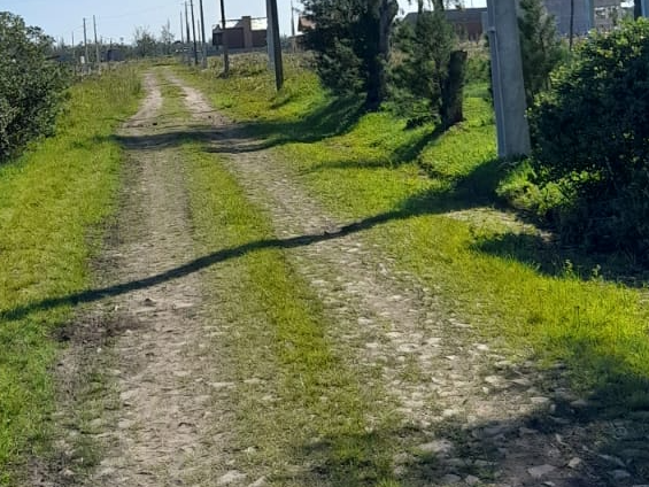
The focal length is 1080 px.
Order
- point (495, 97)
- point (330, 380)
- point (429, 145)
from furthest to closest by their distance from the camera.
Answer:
point (429, 145) > point (495, 97) > point (330, 380)

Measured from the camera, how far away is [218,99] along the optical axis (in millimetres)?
34124

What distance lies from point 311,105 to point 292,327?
67.3ft

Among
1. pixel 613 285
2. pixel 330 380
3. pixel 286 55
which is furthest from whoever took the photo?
pixel 286 55

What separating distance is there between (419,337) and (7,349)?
2545 millimetres

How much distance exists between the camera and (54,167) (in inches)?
664

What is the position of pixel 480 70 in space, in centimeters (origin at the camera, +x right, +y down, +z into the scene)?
(303, -340, 2158)

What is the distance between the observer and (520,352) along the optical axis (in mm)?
6270

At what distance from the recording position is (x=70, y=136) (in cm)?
2205

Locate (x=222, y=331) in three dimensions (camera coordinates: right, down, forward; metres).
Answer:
(-0.66, 0.56, 6.97)

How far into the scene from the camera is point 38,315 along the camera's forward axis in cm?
748

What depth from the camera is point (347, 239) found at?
9.85 m

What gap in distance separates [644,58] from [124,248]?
4.81 m

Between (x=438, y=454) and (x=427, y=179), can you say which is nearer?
(x=438, y=454)

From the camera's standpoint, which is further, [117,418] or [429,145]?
[429,145]

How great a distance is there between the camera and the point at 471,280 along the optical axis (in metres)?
7.99

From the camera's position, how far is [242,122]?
24.9 m

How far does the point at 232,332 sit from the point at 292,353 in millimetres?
660

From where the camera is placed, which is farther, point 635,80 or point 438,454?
point 635,80

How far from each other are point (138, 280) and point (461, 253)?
2608 millimetres

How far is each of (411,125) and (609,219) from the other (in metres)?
9.44

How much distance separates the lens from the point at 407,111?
63.9 ft

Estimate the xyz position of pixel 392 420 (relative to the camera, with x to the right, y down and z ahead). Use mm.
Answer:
(310, 833, 5262)
